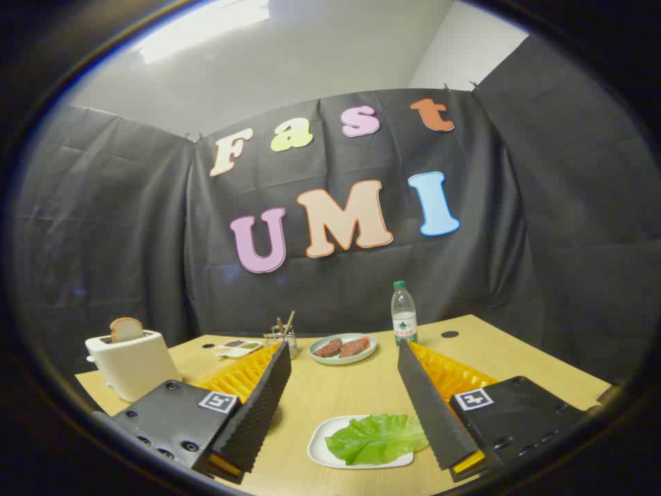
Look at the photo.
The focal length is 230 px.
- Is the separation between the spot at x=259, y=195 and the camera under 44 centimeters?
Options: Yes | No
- No
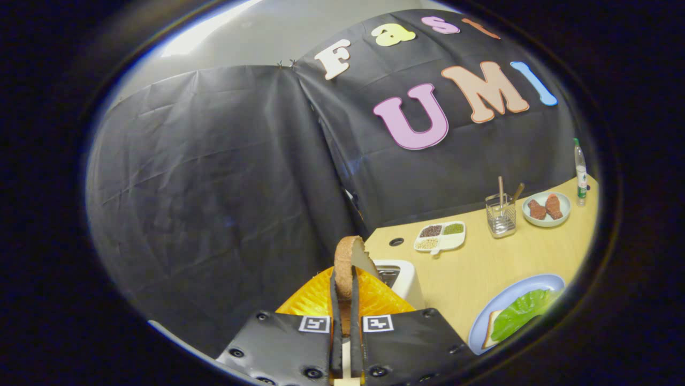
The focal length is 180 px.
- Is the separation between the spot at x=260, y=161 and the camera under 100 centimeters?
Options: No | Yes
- Yes
